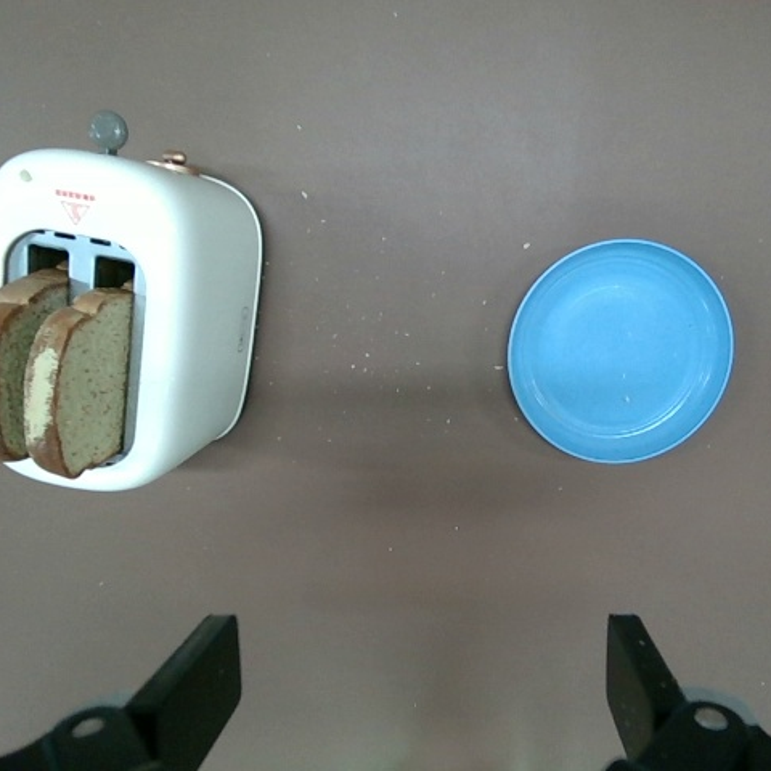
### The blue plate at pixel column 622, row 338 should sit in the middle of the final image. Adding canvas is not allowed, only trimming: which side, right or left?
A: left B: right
A

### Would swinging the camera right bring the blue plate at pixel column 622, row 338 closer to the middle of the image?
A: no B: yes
B

